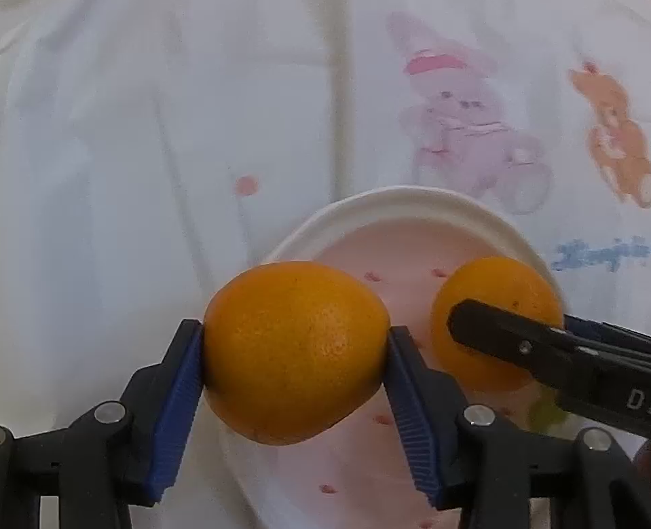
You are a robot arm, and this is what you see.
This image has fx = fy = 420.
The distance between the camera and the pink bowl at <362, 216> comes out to twenty centimetres.
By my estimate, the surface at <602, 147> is twenty-eight centimetres from the camera.
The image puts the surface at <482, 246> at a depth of twenty-two centimetres.
